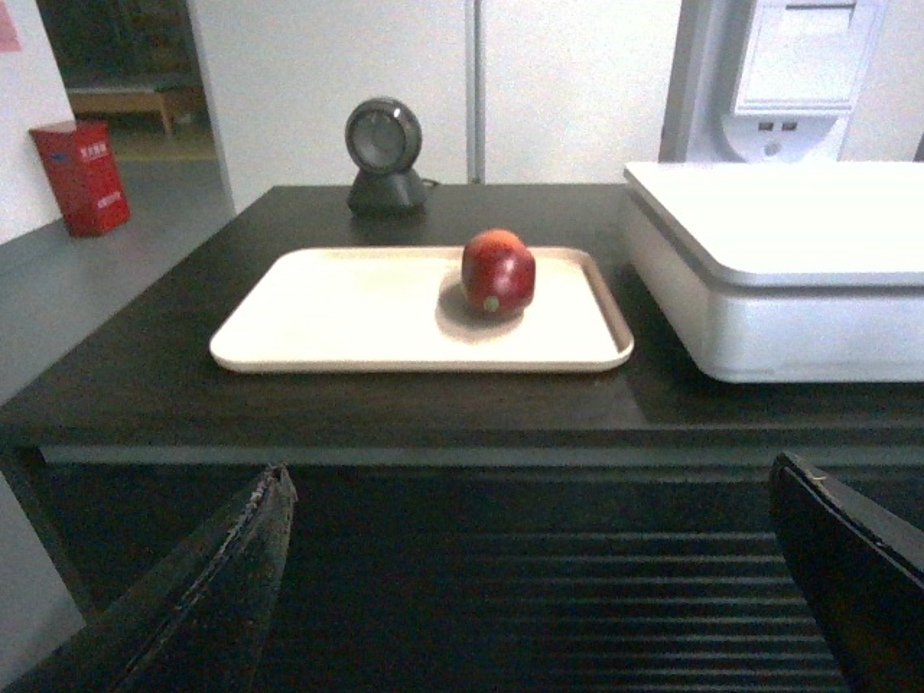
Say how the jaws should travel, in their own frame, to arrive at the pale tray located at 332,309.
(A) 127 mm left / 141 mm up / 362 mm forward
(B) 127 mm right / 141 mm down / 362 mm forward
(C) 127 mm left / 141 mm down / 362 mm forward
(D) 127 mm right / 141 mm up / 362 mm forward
(C) 127 mm left / 141 mm down / 362 mm forward
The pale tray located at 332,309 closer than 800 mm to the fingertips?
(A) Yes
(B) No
(A) Yes
